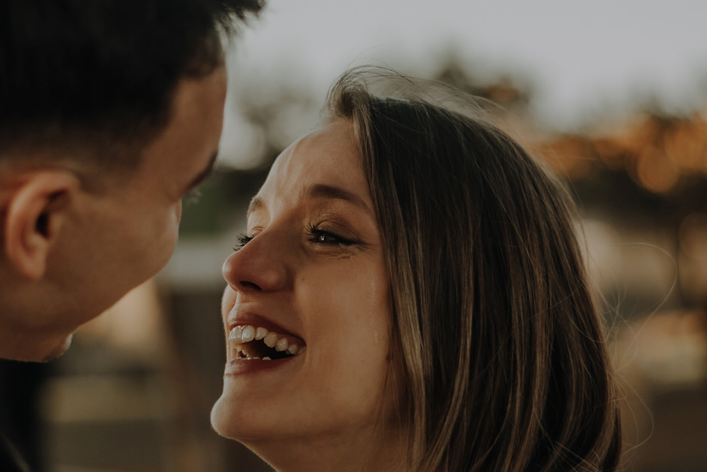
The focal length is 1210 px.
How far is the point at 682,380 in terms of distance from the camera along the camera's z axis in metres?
27.8

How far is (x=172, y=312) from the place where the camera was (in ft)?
44.7

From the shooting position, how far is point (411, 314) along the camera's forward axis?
2165mm

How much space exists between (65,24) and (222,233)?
10633 millimetres

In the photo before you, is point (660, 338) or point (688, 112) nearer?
point (688, 112)

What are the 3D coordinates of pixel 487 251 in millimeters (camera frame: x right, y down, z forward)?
(243, 28, 2205)

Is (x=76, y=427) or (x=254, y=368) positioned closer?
(x=254, y=368)

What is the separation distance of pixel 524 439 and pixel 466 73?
23.2m

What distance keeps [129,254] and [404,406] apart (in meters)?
1.00

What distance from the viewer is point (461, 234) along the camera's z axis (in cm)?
220

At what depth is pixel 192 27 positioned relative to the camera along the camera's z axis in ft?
4.03

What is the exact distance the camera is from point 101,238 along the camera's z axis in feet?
4.26

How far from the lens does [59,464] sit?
17.5m

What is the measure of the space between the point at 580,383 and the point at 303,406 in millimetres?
532

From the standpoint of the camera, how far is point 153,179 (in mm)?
1300

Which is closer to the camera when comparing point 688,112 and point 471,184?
point 471,184

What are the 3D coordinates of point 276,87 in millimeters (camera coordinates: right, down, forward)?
(-1288, -2474, 20382)

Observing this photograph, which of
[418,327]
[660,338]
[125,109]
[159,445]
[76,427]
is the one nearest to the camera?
[125,109]

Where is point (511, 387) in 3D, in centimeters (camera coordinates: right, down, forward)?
(29, 27, 220)

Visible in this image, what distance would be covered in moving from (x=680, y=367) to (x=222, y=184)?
2107 centimetres

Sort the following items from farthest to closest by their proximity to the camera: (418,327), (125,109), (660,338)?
(660,338), (418,327), (125,109)

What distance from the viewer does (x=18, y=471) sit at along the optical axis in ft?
3.64

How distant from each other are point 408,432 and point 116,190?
3.64 ft
